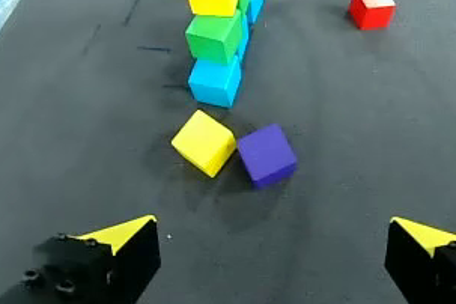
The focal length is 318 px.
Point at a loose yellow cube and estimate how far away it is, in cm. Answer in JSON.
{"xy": [203, 140], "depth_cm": 20.4}
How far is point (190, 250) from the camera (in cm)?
19.8
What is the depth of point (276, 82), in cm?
25.6
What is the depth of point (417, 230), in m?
0.087
